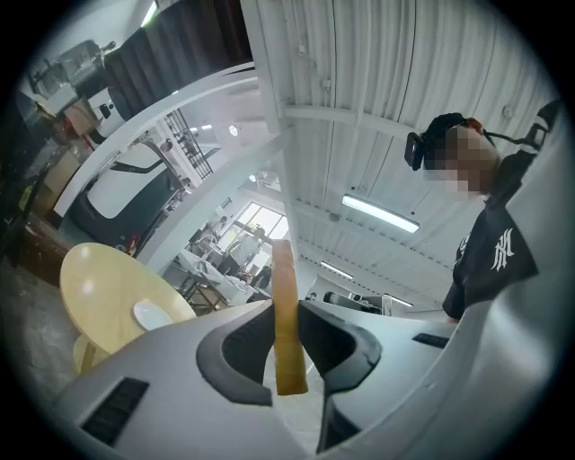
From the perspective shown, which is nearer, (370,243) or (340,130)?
(340,130)

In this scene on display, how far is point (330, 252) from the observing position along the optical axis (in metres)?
4.05

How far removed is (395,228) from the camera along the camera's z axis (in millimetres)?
1962

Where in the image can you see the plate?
(150, 315)

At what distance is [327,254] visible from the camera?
4.11m

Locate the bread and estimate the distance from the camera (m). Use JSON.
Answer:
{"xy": [288, 317], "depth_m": 0.091}

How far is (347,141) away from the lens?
4.638ft

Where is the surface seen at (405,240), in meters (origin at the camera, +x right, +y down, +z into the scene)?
(2.122, 0.184, 1.992)

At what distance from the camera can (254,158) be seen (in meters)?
1.38

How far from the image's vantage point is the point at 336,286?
4.31m

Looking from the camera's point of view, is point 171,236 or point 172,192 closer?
point 171,236

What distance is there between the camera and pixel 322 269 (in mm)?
4430

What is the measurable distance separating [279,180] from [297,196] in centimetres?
62.5

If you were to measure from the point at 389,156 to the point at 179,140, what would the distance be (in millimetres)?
7032

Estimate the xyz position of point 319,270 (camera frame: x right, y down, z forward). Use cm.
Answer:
(106.8, 138.1, 441.8)

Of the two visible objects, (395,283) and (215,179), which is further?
(395,283)

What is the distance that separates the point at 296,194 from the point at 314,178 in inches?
25.66

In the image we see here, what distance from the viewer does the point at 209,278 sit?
117.1 centimetres

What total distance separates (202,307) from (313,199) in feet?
8.09
